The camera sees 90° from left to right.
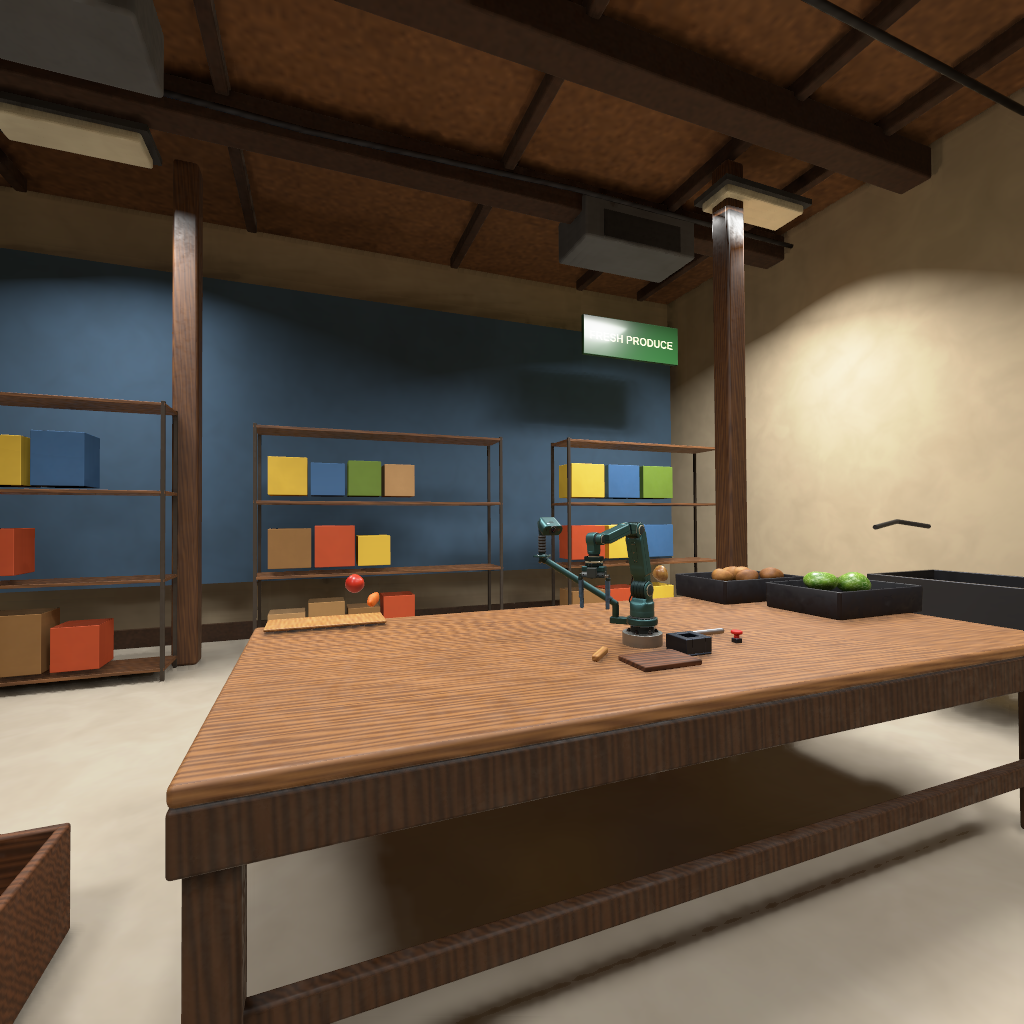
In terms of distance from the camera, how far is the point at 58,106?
3.560 m

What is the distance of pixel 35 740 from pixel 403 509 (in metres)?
3.686

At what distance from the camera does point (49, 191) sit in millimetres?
5166

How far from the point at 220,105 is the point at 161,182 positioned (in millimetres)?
1960

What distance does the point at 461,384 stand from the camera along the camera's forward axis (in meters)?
6.314

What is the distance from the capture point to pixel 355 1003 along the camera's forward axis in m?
1.057

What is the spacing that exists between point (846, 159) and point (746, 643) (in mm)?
4539

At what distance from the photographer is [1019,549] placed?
3994mm

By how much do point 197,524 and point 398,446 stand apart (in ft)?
7.512

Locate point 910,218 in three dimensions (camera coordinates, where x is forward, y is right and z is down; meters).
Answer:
(4.724, 3.695, -2.721)

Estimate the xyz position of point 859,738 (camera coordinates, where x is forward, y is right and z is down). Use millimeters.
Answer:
(2885, 1967, 1282)

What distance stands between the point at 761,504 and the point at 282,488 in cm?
542.6

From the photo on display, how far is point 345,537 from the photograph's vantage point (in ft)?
15.560

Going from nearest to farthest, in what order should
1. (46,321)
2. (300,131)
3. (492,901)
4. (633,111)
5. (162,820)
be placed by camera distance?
(492,901), (162,820), (300,131), (633,111), (46,321)

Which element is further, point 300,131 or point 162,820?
point 300,131

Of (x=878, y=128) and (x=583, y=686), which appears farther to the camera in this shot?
(x=878, y=128)

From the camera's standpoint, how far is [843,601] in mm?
2330

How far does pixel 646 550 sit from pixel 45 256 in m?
6.310

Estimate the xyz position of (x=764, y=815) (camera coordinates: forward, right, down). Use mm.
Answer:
(2144, 1062, 1277)

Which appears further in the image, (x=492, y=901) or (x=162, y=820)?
(x=162, y=820)

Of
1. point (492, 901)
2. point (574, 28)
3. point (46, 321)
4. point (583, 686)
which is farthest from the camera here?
point (46, 321)

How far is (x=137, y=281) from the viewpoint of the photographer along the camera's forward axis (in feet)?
16.777

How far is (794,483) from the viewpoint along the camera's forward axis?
19.248 feet
